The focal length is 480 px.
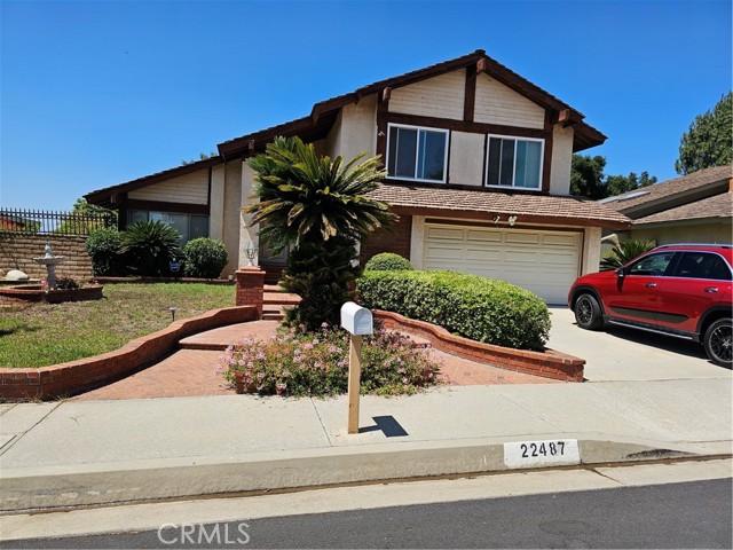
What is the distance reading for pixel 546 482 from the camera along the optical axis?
4215mm

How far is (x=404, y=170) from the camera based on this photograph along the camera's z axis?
14641mm

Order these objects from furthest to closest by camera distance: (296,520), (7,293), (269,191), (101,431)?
(7,293) → (269,191) → (101,431) → (296,520)

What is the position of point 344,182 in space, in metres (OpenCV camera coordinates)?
(-0.36, -1.48, 7.65)

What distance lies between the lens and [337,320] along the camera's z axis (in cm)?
807

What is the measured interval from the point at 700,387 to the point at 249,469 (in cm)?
635

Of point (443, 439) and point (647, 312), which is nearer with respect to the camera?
point (443, 439)

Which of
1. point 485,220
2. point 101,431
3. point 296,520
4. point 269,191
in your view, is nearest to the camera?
point 296,520

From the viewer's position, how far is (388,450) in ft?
14.0

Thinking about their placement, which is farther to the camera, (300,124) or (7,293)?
(300,124)

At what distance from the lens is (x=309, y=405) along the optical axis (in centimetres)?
546

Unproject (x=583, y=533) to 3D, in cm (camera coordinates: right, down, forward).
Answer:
(154, 183, 338)

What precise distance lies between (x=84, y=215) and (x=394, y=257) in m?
13.1

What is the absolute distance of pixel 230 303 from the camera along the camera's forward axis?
11.0 meters

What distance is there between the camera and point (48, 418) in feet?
15.8

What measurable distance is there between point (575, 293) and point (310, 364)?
745cm

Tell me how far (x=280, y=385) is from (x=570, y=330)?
291 inches

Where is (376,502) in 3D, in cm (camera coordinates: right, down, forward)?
(8, 180, 378)

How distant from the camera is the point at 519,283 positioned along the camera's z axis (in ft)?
48.7

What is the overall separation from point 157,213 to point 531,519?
626 inches

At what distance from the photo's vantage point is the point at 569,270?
1520 centimetres

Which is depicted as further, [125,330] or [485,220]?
[485,220]

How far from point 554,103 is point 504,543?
14.6m
